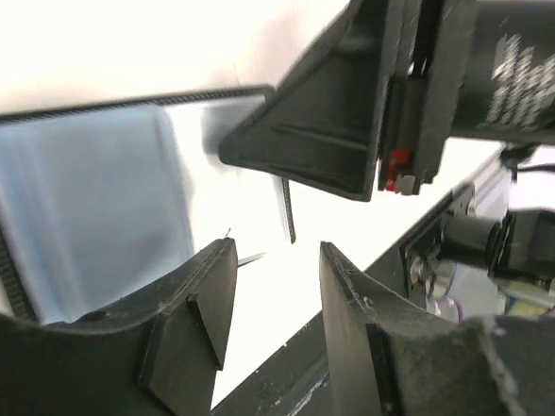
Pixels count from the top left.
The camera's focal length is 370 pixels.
**Question:** Okay, how far behind point 433,50 does point 471,202 sit? A rough figure will do.
**Answer:** 381 mm.

**Question:** how far away is point 138,402 from the camera in this shot
A rough figure will do.
**Answer:** 65 mm.

**Question:** how far is point 381,39 from point 433,50 in real life
A rough figure will do.
**Answer:** 19 mm.

**Question:** Compute the depth of point 332,17 in camera coordinates. A rough figure will do.
**Answer:** 265 mm.

